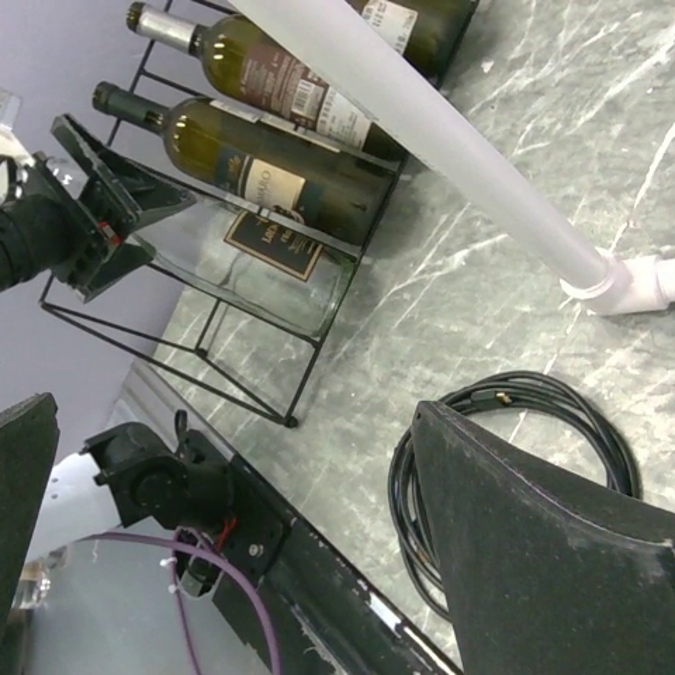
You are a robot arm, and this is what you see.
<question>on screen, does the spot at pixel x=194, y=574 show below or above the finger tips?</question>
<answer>below</answer>
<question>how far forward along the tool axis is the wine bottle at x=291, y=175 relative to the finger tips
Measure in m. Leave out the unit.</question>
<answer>0.367</answer>
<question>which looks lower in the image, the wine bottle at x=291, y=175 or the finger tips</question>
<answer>the finger tips</answer>
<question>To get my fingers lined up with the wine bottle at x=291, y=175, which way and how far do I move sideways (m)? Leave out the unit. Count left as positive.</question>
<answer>-0.036</answer>
